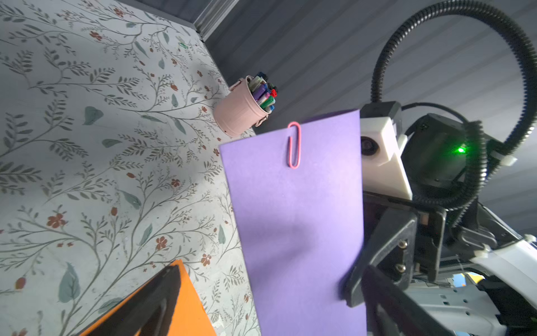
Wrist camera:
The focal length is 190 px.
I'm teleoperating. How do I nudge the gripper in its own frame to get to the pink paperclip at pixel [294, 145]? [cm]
1.3 cm to the right / 5.5 cm up / 2.5 cm forward
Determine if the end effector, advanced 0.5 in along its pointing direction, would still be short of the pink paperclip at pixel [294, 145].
Yes
